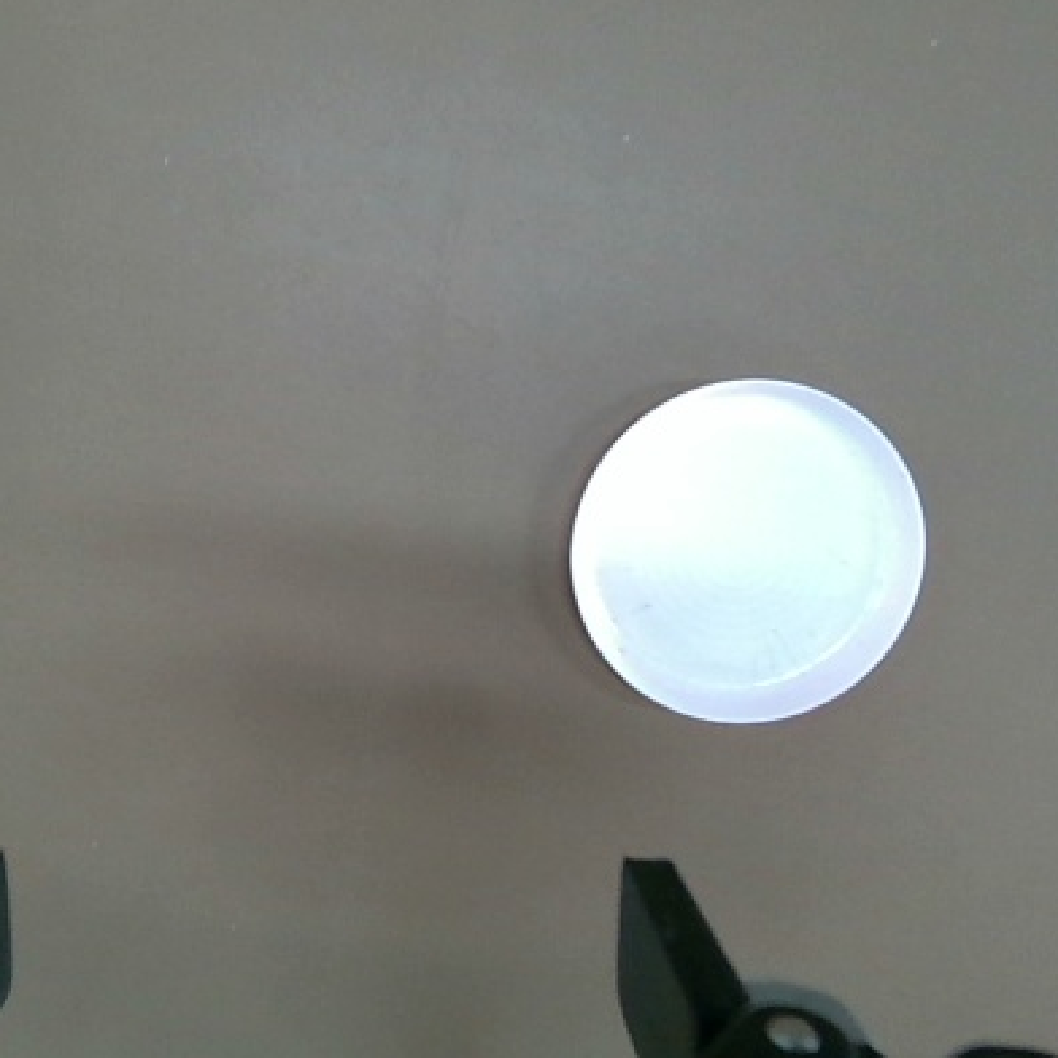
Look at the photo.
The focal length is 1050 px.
Question: For a two-finger grasp, how wide is the white plate?
Answer: 18.7cm.

Question: Report the depth value at the white plate.
Answer: 56.4cm.

